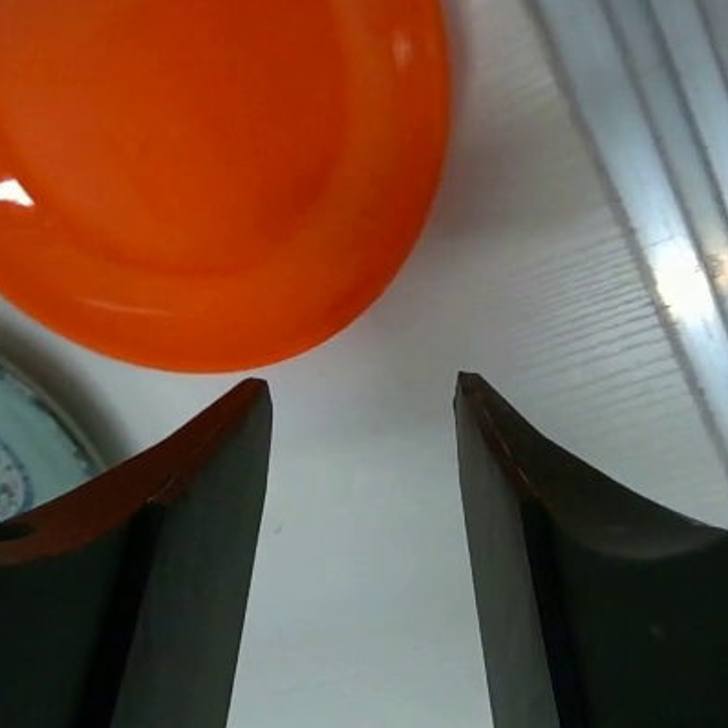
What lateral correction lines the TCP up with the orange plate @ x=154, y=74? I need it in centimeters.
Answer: left: 5.2
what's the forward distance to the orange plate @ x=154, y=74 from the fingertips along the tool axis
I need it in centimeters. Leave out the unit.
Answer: 7.7
